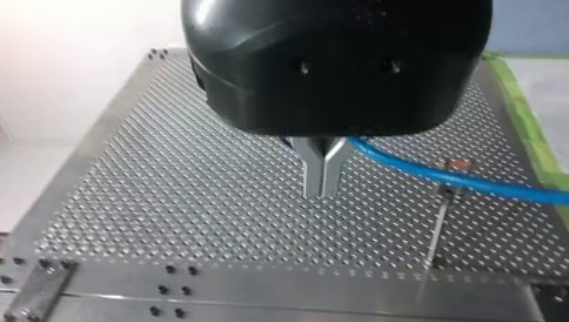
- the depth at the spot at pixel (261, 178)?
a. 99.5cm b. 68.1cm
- b.
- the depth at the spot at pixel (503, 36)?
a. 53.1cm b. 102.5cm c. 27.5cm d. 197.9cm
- b.
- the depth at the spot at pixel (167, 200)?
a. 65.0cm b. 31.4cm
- a.
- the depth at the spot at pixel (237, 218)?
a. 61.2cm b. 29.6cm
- a.
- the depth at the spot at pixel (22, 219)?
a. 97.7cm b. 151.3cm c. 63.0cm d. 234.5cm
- c.
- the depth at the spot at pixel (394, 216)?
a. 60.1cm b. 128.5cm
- a.
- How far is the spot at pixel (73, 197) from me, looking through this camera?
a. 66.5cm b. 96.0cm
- a.
